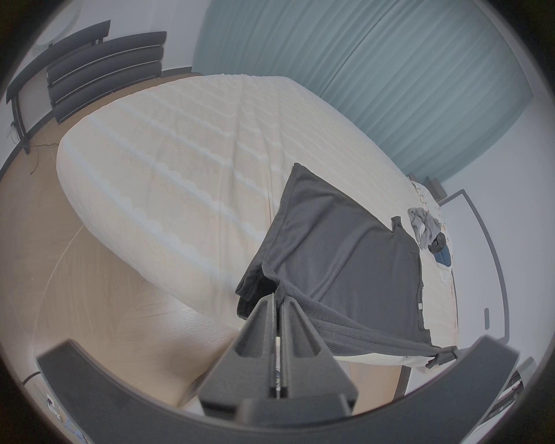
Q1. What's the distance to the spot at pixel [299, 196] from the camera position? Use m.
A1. I'd say 0.286 m.

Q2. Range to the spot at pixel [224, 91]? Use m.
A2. Its depth is about 0.385 m.

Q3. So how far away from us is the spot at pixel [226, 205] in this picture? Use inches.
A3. I'd say 8.3 in.

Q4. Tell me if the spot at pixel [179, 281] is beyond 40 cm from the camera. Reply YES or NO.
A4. NO.

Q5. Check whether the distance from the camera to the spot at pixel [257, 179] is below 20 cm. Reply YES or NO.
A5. NO.

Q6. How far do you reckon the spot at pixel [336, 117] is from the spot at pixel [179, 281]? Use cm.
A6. My estimate is 107.2 cm.

